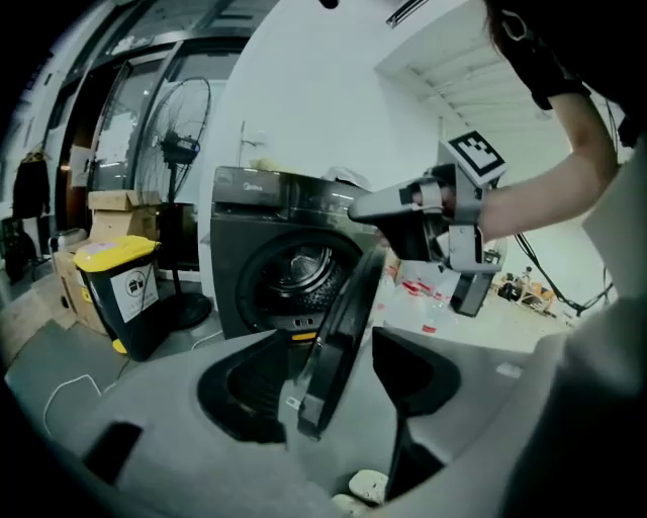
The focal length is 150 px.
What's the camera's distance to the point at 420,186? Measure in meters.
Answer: The point at 420,186 sits 0.146 meters from the camera.
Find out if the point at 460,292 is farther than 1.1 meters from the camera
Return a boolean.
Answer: true
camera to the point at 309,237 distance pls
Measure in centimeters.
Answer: The point at 309,237 sits 42.8 centimeters from the camera.
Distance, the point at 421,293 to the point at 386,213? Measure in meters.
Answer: The straight-line distance between the point at 421,293 and the point at 386,213 is 0.871 meters.
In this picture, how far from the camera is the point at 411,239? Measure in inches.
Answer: The point at 411,239 sits 7.4 inches from the camera.
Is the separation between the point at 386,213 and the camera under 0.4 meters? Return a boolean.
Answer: true
